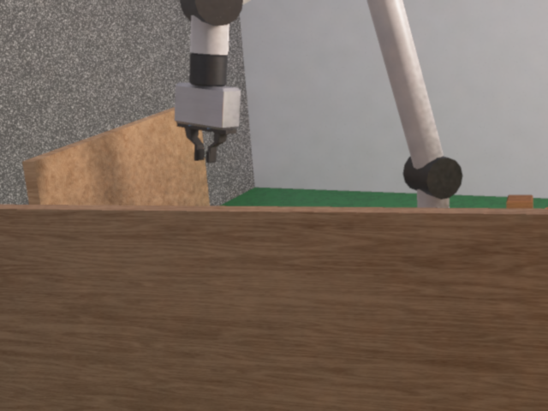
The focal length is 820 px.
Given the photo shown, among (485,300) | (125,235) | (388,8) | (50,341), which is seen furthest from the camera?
(388,8)

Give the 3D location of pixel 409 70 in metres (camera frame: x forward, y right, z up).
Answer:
(1.221, 0.204, 0.203)

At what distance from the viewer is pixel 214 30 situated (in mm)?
1092

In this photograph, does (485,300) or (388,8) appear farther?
(388,8)

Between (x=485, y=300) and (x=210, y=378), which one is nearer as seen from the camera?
(x=485, y=300)

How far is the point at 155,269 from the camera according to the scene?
0.905 metres

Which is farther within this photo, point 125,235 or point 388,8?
point 388,8

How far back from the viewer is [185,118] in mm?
1140

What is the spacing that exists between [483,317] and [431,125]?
51.6 cm

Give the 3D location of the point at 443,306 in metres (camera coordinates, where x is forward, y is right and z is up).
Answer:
(0.809, 0.169, -0.100)

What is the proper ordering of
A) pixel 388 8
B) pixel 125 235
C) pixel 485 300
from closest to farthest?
pixel 485 300
pixel 125 235
pixel 388 8

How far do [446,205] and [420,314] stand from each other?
0.509 metres

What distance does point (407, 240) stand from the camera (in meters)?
0.803

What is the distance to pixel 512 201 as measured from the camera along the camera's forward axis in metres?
2.543

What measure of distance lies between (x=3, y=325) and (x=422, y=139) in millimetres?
662

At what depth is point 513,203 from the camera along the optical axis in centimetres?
254.1

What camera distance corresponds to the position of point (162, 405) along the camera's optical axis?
95.1 centimetres

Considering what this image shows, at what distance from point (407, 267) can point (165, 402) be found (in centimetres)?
33.6

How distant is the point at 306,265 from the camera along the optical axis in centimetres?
84.5

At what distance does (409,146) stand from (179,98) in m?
0.376

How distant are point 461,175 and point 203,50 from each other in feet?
1.513

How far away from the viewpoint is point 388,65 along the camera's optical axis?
1229 mm

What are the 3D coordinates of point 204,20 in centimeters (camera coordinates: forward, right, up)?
(107.8, -9.2, 24.3)
